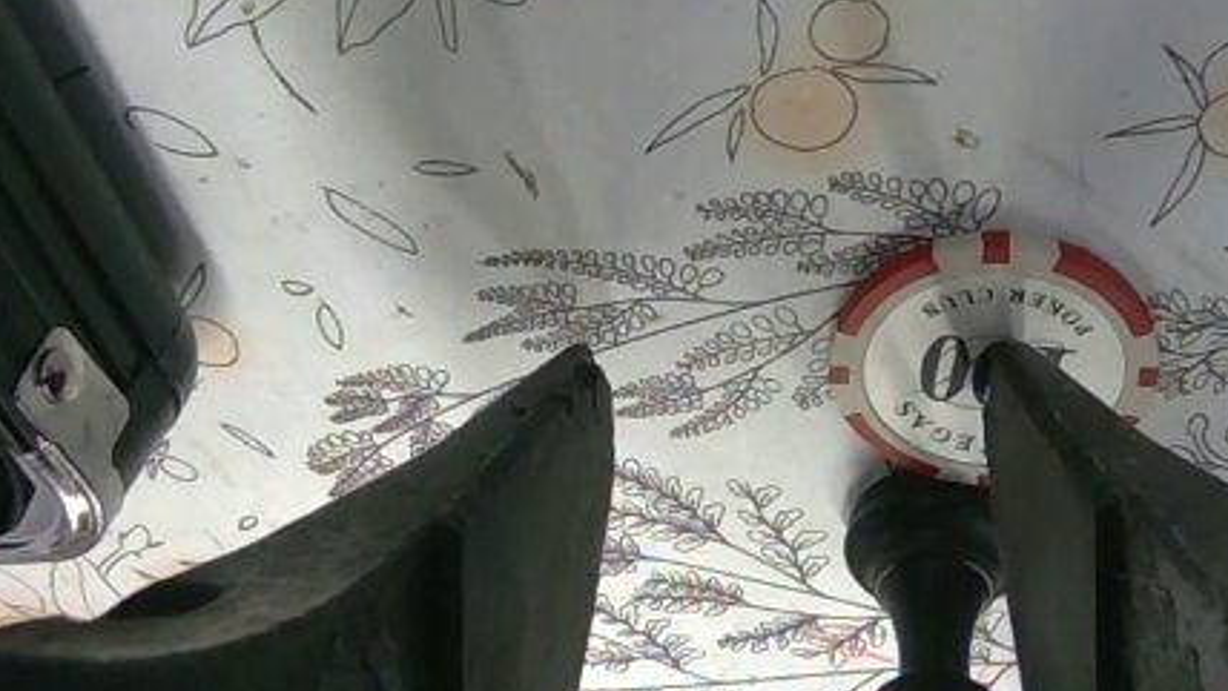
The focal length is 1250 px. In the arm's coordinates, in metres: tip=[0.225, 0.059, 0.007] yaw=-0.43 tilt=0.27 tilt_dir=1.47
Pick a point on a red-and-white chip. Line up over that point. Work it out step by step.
Red-and-white chip: pixel (982, 288)
Going straight down, the gripper lands at: (802, 331)
Offset right in the image ≈ 0.022 m
Offset up in the image ≈ 0.010 m
Image right, in the arm's axes = (cos(yaw), sin(yaw)) = (cos(-0.43), sin(-0.43)) = (0.909, -0.417)
Image up, in the arm's axes = (-sin(yaw), cos(yaw)) = (0.417, 0.909)
Move = offset right × image right + offset up × image up = 0.022 × (0.909, -0.417) + 0.010 × (0.417, 0.909) = (0.024, 0.000) m
Target = tip + move = (0.225, 0.059) + (0.024, 0.000) = (0.249, 0.059) m
Length of the move = √(0.024² + 0.000²) = 0.024 m
Lined up to begin with (within 0.02 m)? 0.024 ≥ 0.02, so no
